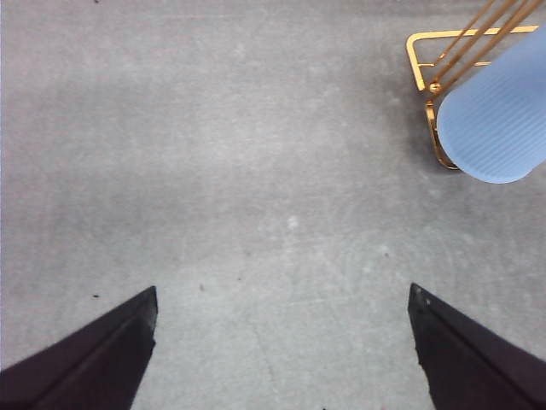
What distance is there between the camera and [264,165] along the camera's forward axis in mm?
320

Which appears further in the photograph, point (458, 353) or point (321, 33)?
point (321, 33)

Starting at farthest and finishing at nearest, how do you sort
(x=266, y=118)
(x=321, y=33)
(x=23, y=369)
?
(x=321, y=33) > (x=266, y=118) > (x=23, y=369)

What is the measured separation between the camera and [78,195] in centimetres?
29.5

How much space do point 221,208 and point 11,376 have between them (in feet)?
0.761

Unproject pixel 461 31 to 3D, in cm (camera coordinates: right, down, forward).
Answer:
(16.7, -16.3, 36.7)

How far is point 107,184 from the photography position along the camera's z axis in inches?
11.81

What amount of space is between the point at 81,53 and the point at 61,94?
40mm

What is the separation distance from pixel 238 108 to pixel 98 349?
0.871 feet

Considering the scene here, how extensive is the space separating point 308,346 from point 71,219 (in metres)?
0.201

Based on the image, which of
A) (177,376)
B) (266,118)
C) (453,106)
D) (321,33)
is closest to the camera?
(177,376)

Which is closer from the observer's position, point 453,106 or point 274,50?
point 453,106

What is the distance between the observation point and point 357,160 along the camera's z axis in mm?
332

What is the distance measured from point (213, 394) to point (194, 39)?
28.6 centimetres

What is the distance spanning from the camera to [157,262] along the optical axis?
291 millimetres

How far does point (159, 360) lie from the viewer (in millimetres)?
276

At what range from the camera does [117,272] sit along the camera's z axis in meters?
0.286

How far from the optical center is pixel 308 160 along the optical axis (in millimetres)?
327

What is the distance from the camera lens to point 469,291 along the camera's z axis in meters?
0.317

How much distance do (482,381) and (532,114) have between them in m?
0.208

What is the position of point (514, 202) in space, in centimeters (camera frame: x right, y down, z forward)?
(20.1, -0.2, 34.2)

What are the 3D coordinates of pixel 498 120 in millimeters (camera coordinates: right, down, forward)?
(141, -56, 257)
